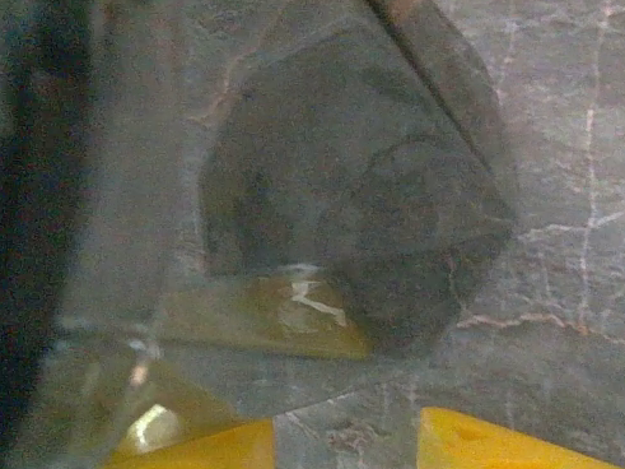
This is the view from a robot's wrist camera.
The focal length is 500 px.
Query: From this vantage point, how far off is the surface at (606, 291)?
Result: 4 inches
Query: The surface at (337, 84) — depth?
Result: 5 inches
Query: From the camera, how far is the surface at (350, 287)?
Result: 5 inches
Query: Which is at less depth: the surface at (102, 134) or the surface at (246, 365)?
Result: The surface at (246, 365)
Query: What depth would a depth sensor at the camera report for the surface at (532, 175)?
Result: 4 inches
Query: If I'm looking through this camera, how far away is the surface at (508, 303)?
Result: 4 inches
